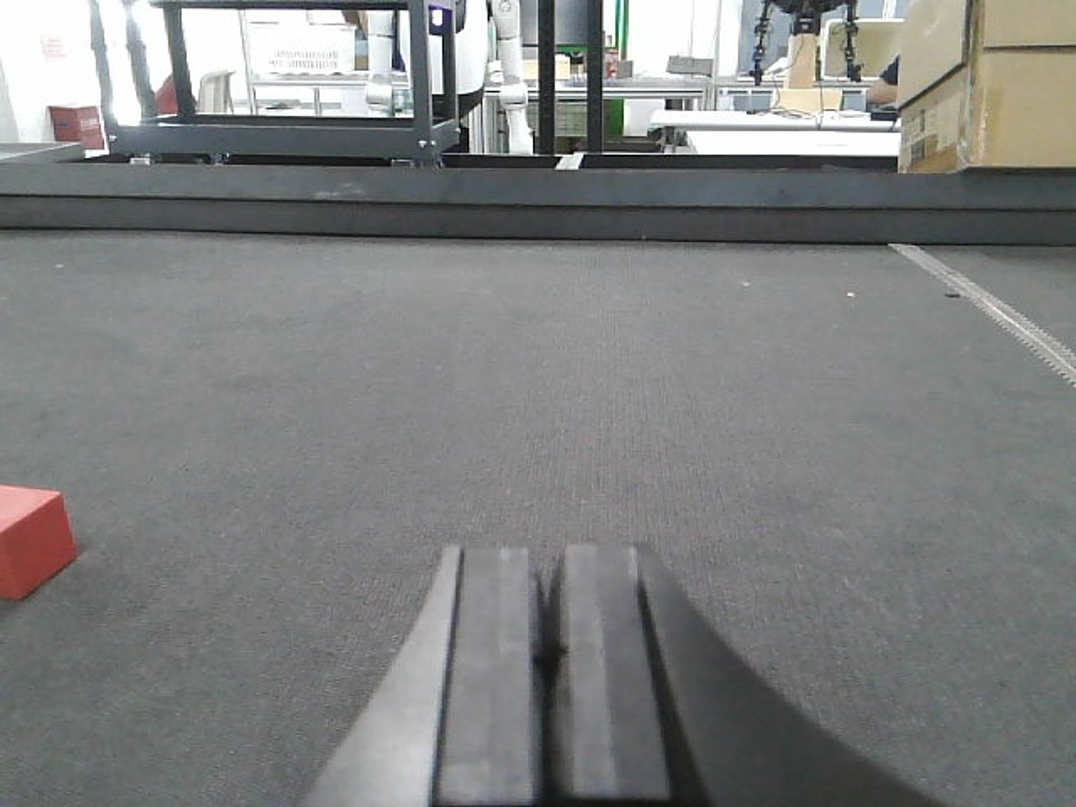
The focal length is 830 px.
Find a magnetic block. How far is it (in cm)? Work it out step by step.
Pixel: (29, 538)
Endpoints: (38, 490), (38, 587)
Span in pixels = 587 - 490 = 97 px
Actual span ~ 4.3 cm
Distance = focal length * actual span / span in pixels = 830 * 4.3 / 97 = 36.8 cm
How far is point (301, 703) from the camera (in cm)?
30.0
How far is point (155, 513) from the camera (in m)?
0.426
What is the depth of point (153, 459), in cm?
48.1
